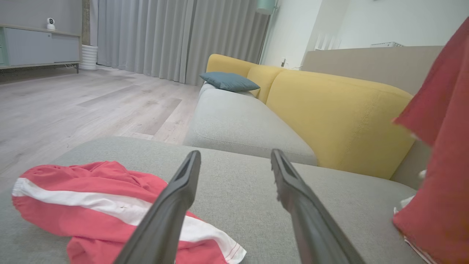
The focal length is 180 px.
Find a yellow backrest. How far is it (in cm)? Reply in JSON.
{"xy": [329, 114], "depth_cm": 80.0}
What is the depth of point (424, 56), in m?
0.728
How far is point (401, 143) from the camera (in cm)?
68.1
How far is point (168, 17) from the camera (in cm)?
314.8
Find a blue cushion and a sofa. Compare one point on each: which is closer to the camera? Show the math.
Blue cushion: at (228, 81), depth ≈ 170.4 cm
Sofa: at (246, 126), depth ≈ 78.0 cm
Depths: 78.0 < 170.4
Closer to the camera: sofa
